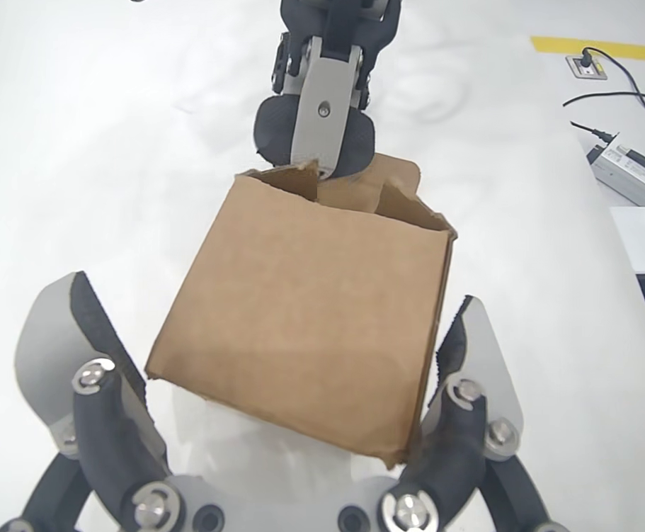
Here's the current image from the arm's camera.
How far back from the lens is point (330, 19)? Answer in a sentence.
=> The depth of point (330, 19) is 5.2 in.
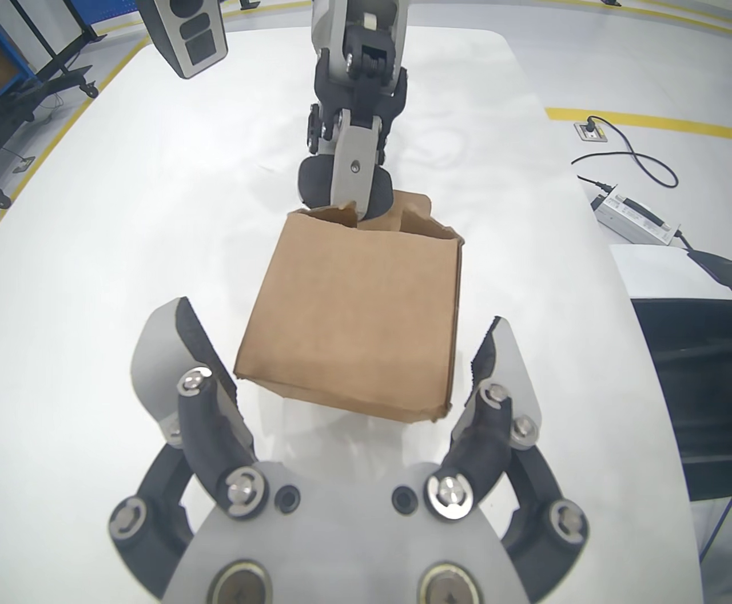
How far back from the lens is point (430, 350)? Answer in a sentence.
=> The depth of point (430, 350) is 4.4 in.
